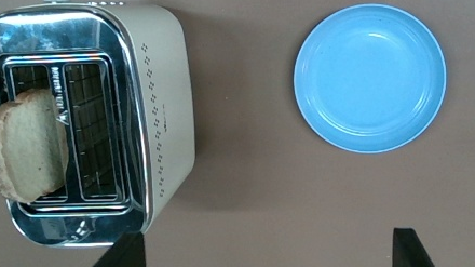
Suppose a toy car drives from the toaster straight to the photo's left side. Does it have to cross the middle of the photo?
=> no
Which side of the image, right or left, is farther from the toaster?
=> right
